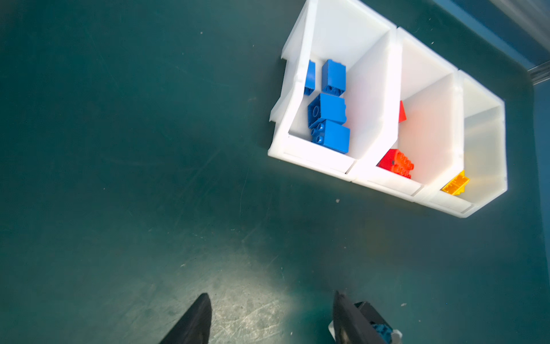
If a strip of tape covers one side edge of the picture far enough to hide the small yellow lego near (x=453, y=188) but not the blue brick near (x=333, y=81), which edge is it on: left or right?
right
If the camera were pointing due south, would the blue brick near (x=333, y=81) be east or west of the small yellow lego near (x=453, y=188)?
east
